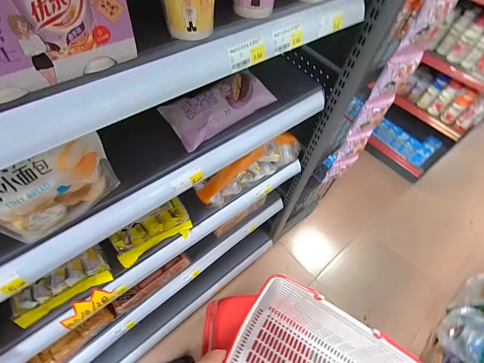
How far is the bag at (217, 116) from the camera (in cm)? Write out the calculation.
Opposite edges: (173, 131), (258, 79)
True span ≈ 18.8 cm
Span in pixels = sqrt((258 - 173)^2 + (131 - 79)^2) = 100 px
Focal length ≈ 260 px
Depth = focal length * true span / span in pixels = 260 * 18.8 / 100 = 48.9 cm
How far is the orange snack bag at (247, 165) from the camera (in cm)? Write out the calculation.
Opposite edges: (200, 200), (298, 142)
True span ≈ 30.7 cm
Span in pixels = sqrt((298 - 200)^2 + (200 - 142)^2) = 114 px
Depth = focal length * true span / span in pixels = 260 * 30.7 / 114 = 70.0 cm
